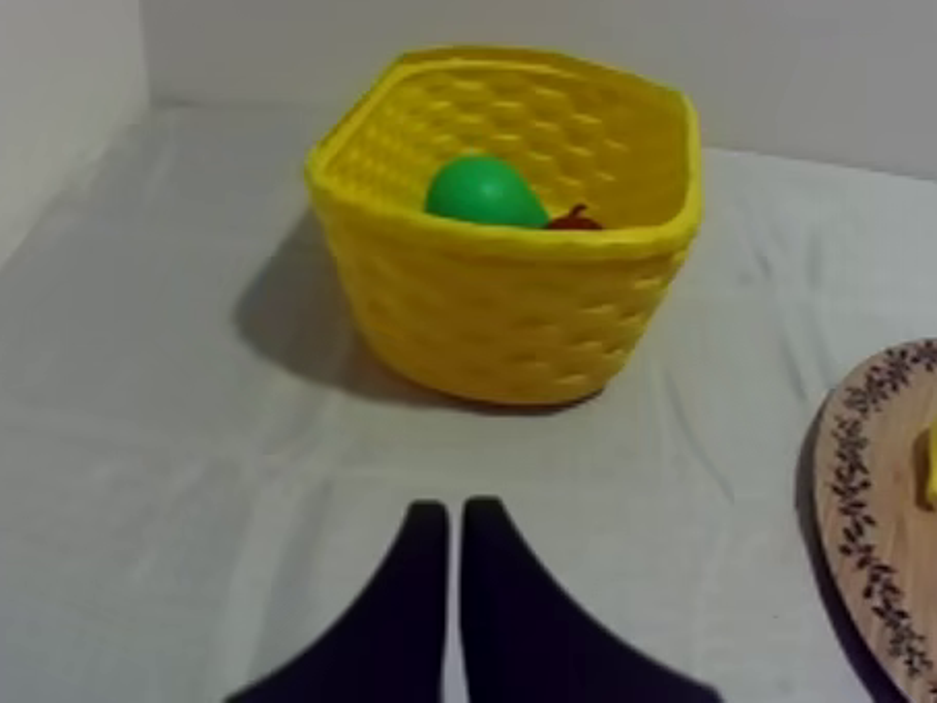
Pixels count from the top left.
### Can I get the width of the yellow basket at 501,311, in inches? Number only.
6.5

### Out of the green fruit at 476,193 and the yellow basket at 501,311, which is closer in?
yellow basket

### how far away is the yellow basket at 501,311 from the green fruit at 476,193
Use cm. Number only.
11.0

